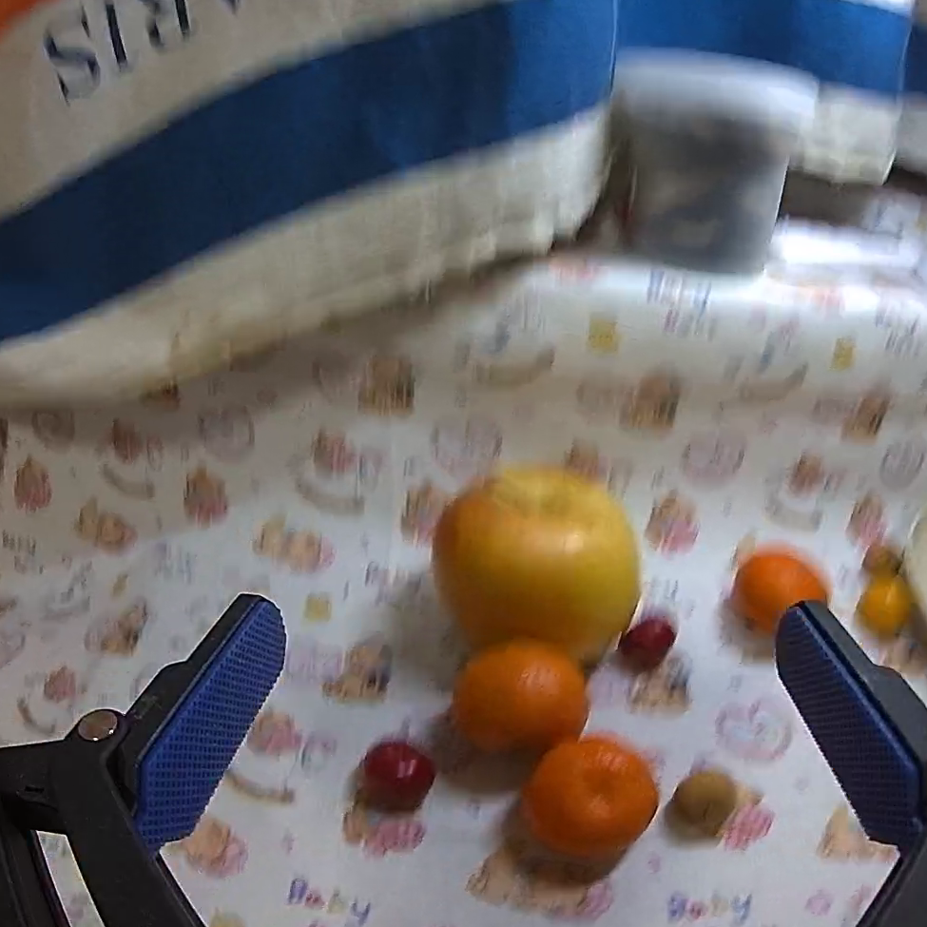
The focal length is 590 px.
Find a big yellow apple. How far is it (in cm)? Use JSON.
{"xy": [536, 553], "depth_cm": 21.6}
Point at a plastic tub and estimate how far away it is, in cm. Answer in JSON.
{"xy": [716, 125], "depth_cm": 23.0}
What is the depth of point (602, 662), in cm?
25.1
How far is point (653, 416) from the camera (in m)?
0.295
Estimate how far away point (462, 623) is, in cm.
22.9
